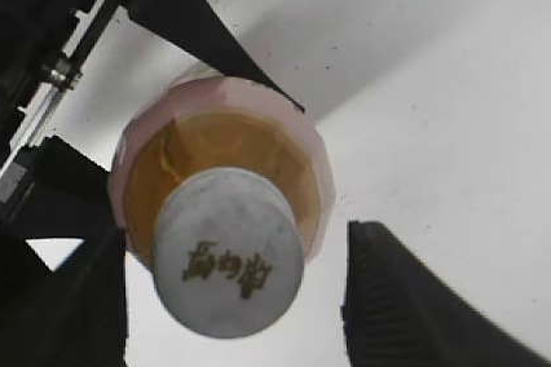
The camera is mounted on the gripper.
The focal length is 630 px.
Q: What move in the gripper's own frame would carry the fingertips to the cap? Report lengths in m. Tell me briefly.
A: 0.002 m to the left, 0.008 m up and 0.007 m back, relative to the hand.
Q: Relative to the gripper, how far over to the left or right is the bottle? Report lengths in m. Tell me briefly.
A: Estimate: 0.003 m to the left.
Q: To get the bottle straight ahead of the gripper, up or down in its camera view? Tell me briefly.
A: Move up in the image.
